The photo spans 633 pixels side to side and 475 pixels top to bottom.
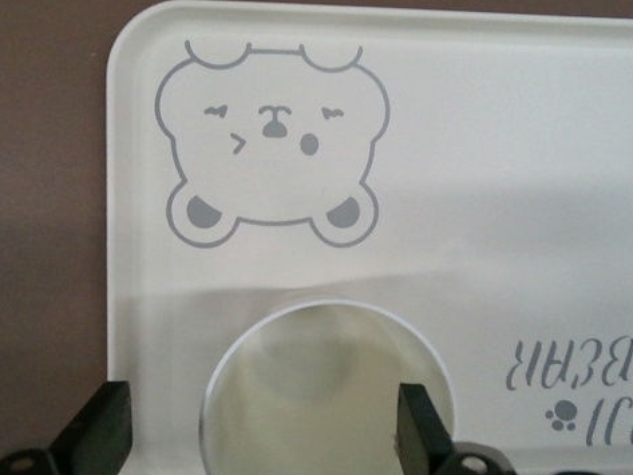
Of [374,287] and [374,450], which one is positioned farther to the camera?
[374,287]

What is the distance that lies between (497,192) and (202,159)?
13.6cm

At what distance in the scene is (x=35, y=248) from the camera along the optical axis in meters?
0.221

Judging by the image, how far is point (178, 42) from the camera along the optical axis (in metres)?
0.220

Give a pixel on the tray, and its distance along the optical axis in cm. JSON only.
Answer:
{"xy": [506, 162], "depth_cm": 24.4}

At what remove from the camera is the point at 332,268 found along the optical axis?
236 millimetres

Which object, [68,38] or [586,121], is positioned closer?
[68,38]

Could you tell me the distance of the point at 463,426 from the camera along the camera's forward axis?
0.248 meters

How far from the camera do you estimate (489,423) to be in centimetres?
24.9

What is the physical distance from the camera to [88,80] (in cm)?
22.0

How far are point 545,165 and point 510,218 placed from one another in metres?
0.030

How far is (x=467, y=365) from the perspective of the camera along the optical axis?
24.7cm

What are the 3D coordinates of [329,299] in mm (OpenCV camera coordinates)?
(6, 27, 232)

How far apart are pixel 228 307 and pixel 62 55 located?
0.432 ft

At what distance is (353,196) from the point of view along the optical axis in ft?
0.772

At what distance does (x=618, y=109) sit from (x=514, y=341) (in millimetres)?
122

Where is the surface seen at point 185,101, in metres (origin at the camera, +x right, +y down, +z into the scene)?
(-0.057, -0.060, 0.222)

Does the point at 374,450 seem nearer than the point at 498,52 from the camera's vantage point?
Yes
